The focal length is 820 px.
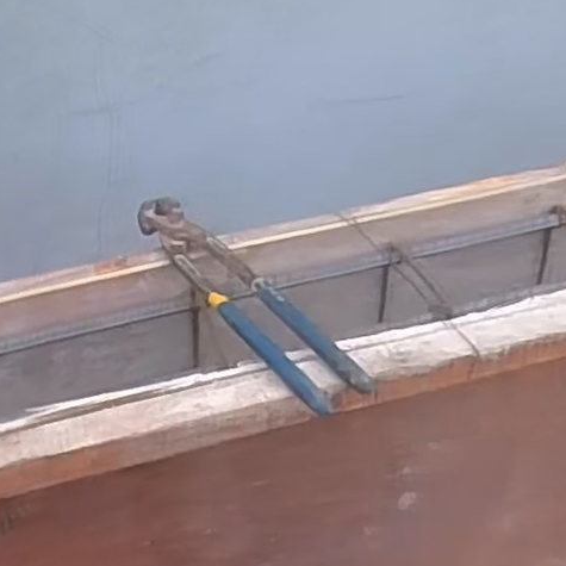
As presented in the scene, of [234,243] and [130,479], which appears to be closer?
[130,479]

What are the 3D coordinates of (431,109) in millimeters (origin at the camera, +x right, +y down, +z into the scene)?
(241, -281, 1354)

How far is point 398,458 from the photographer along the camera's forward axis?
54.9cm

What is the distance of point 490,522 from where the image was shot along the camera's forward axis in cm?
63.1

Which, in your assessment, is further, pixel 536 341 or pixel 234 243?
pixel 234 243

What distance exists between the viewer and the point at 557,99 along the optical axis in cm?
145.9

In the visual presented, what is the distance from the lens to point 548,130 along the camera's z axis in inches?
57.91

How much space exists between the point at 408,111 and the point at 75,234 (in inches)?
22.24

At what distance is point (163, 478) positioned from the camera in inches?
19.64

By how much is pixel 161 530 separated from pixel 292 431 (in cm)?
10.9

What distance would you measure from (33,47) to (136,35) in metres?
0.144

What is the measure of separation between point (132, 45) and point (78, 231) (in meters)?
0.296

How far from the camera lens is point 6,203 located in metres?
1.217

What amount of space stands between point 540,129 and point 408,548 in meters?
1.031

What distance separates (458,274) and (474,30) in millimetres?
801

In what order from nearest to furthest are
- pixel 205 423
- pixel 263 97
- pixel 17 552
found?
pixel 205 423, pixel 17 552, pixel 263 97

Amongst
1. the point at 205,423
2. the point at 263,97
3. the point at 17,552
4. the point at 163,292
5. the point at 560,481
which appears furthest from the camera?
the point at 263,97

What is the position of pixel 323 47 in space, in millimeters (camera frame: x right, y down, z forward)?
(60, -356, 1259)

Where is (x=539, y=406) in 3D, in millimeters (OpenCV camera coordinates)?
(177, 86, 574)

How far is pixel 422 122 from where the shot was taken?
1.353 m

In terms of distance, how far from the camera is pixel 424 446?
0.554 metres

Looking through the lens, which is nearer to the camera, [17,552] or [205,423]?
[205,423]

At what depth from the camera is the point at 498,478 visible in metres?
0.601
